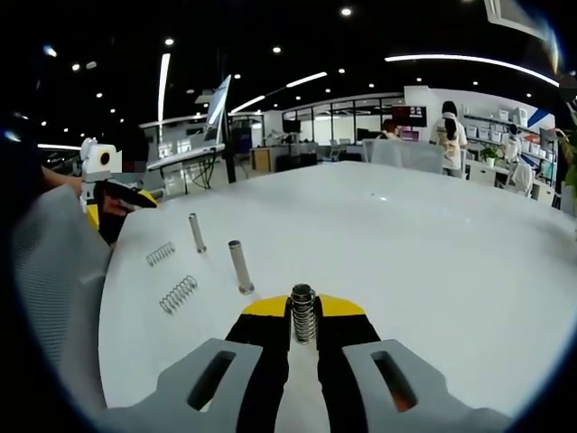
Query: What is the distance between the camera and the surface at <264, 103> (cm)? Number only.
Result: 485
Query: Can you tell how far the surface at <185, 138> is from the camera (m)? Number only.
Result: 4.55
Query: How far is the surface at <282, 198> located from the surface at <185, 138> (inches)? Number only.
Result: 214
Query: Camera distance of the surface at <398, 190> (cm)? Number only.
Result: 50
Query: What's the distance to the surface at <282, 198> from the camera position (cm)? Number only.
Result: 49
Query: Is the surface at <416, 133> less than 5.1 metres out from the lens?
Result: Yes.
